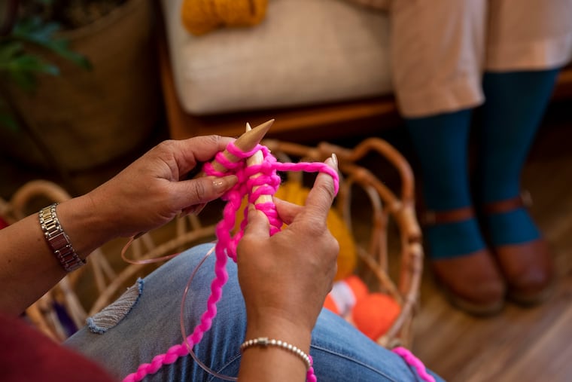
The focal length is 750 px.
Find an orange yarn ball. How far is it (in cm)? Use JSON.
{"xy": [375, 314], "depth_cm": 100.0}
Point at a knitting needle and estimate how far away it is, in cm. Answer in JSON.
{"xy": [242, 146], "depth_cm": 71.5}
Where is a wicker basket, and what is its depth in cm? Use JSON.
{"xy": [202, 232], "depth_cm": 109.1}
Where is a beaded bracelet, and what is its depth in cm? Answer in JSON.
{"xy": [278, 344], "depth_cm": 65.0}
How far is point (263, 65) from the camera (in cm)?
108.3
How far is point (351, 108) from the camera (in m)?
1.16
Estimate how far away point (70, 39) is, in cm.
120.0
